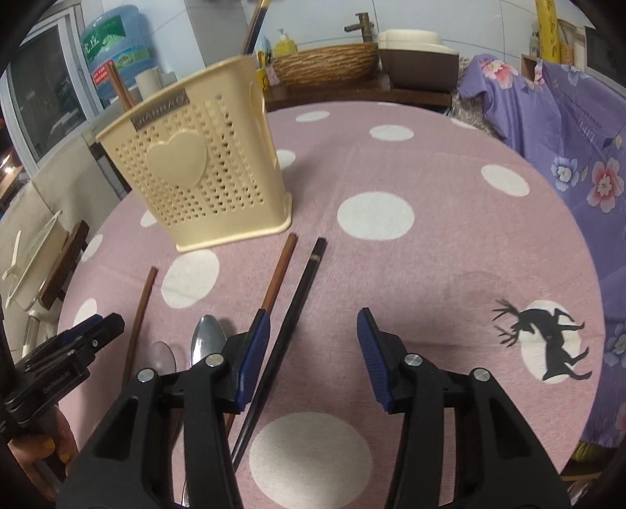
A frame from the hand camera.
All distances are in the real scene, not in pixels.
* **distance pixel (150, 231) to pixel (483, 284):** 38.4 centimetres
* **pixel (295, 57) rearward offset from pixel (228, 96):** 41.9 centimetres
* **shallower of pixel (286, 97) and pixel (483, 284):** pixel (483, 284)
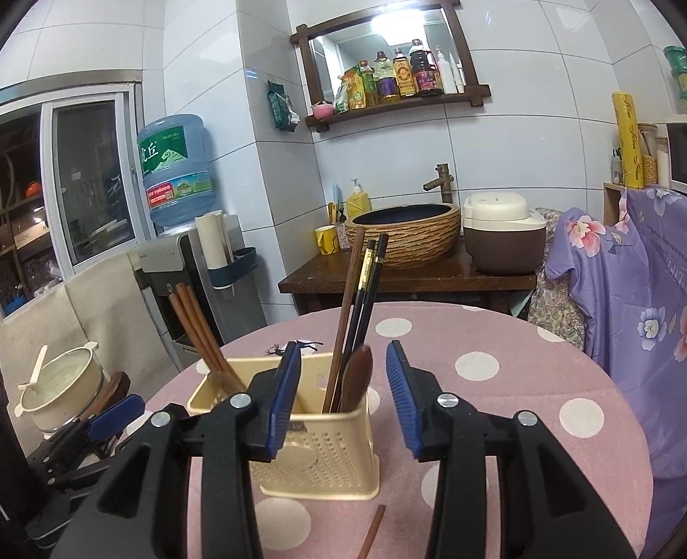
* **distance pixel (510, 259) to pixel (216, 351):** 64.3 centimetres
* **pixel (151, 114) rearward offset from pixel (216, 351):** 59.2 centimetres
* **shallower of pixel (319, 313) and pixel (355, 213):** pixel (319, 313)
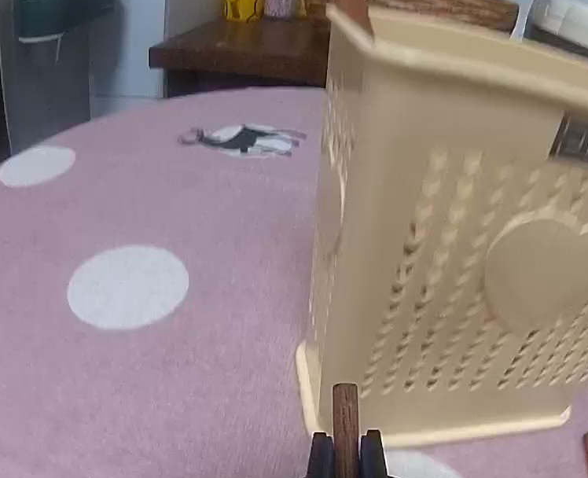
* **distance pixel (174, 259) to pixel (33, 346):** 9.7 centimetres
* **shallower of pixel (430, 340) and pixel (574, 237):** pixel (574, 237)
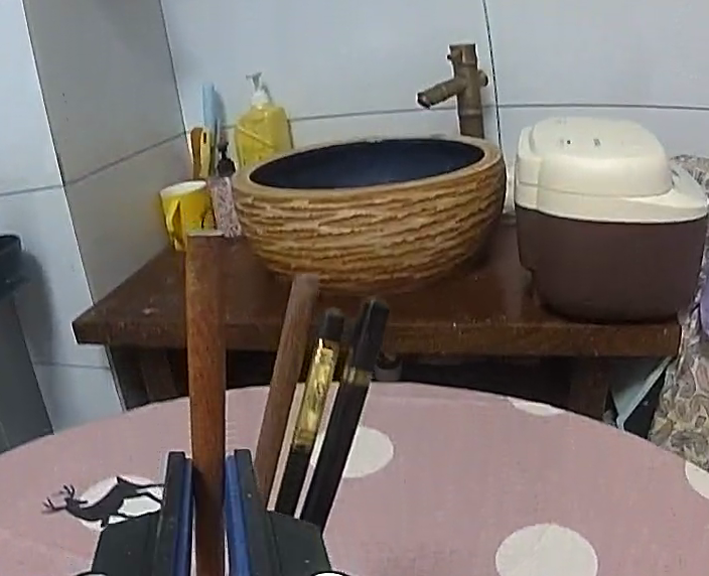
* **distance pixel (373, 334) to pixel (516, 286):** 62.1 centimetres
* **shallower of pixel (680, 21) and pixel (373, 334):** pixel (373, 334)
